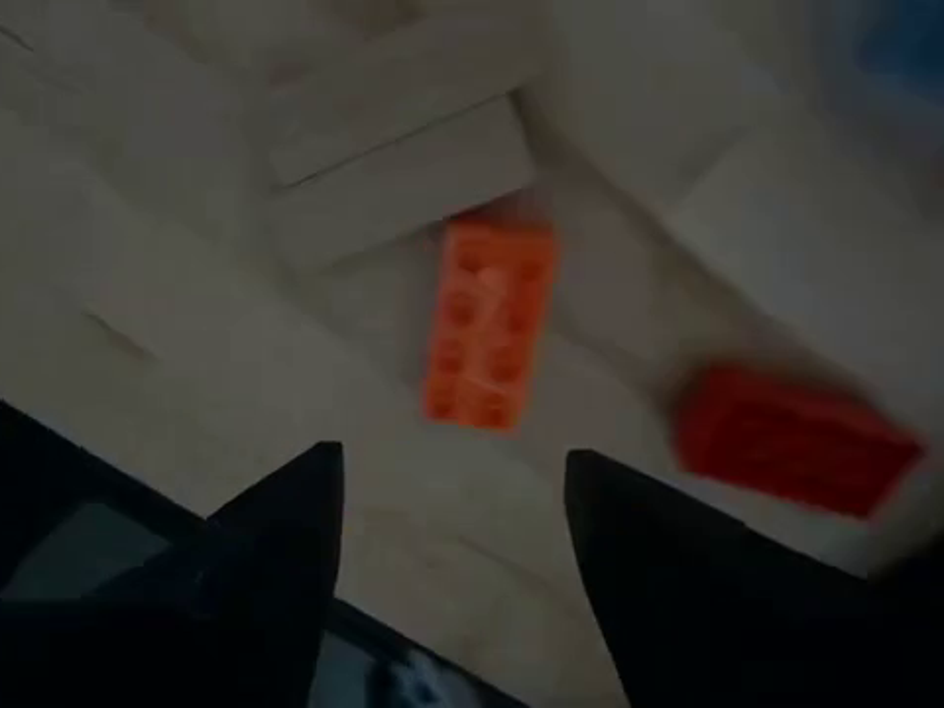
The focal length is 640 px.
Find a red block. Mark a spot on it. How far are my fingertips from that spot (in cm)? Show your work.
Where the fingertips would meet: at (462, 467), depth ≈ 10.9 cm
Red block: at (777, 435), depth ≈ 19.3 cm
Forward = object depth - fingertip depth = 19.3 - 10.9 = 8.4 cm
Right of the fingertips ≈ 10.4 cm
Down from the fingertips ≈ 0.5 cm
Total distance = sqrt(forward^2 + right^2 + down^2) = sqrt(8.4^2 + 10.4^2 + 0.5^2) = 13.4 cm
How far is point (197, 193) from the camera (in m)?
0.197
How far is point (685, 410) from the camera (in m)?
0.212
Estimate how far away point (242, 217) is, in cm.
19.9
